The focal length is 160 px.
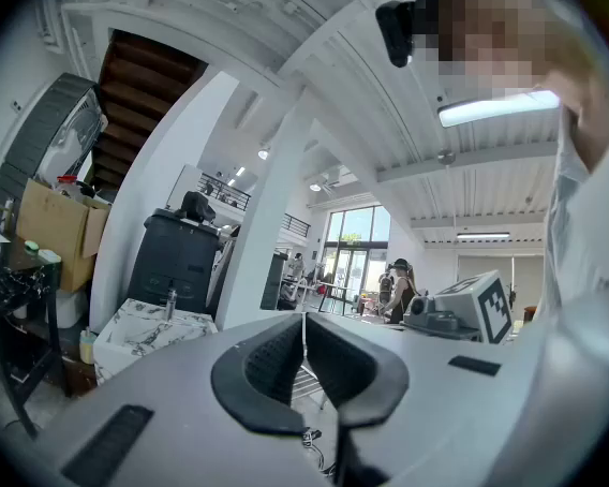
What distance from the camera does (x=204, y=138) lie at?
2.253 metres

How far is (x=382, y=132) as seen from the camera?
1.571 meters

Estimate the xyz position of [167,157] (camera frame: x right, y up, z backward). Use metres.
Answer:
(-1.155, 0.719, -1.006)

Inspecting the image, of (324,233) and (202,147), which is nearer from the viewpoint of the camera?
(202,147)

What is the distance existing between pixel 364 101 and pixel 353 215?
6.072 metres

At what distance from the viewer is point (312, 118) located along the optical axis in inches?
50.96

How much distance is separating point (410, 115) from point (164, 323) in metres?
2.523

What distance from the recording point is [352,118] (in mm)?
1510

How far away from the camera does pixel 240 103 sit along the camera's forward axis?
3.486 meters

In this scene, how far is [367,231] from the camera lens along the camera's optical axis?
6.491 m

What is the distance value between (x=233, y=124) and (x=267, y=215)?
17.960 feet

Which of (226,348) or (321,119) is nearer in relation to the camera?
(226,348)

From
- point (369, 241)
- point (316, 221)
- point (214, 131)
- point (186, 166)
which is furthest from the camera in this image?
point (316, 221)

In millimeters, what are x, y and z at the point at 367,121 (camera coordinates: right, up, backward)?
(718, 1382, -1492)

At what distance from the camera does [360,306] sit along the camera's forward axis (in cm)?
486.2

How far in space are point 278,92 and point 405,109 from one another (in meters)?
1.283

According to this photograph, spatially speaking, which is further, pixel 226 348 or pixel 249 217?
pixel 249 217

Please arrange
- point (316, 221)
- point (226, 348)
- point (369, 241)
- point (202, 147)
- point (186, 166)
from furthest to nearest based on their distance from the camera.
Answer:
point (316, 221), point (369, 241), point (202, 147), point (186, 166), point (226, 348)

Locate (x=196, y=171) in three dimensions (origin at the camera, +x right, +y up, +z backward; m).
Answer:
(-1.572, 1.046, -1.959)

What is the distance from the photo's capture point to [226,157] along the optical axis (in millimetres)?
5169

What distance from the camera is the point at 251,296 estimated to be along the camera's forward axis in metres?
0.962

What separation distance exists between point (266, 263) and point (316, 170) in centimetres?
591.7

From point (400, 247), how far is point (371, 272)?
57.08 inches
